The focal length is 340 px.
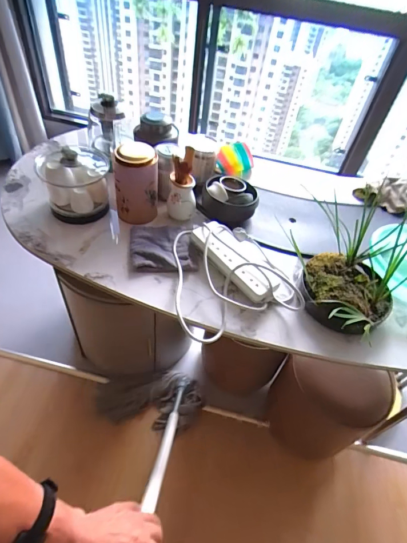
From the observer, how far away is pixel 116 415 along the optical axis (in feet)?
4.005

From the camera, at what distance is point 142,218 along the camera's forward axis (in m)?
0.837

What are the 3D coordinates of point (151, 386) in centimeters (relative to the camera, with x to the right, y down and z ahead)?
(-19.3, 42.6, 125.6)

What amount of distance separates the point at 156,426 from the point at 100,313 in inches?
17.69

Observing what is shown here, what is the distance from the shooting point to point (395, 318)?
0.732 metres

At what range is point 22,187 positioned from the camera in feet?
2.831

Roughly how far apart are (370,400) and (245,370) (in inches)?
21.07

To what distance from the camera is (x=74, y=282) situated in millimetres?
925

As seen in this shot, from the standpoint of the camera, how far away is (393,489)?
1142 millimetres

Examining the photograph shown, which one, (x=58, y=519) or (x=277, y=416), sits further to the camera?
(x=277, y=416)

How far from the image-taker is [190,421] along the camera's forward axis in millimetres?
1209

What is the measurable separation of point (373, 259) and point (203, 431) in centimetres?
83.8

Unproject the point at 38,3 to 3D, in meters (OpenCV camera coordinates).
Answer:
(-0.660, -1.071, 1.359)

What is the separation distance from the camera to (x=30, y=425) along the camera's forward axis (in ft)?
3.809

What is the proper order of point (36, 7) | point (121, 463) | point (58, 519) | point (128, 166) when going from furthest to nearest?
point (36, 7) > point (121, 463) > point (128, 166) > point (58, 519)

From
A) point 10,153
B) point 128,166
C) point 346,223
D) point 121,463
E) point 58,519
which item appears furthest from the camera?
point 10,153

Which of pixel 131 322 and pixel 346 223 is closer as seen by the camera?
pixel 346 223

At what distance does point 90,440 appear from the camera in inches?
46.44

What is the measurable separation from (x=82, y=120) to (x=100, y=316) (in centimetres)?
121.5

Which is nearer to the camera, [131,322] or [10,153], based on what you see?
[131,322]

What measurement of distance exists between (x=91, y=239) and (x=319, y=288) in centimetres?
52.0

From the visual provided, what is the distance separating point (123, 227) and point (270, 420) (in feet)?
2.956

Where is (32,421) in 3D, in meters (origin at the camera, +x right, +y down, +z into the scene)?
(-0.586, 0.515, 1.167)
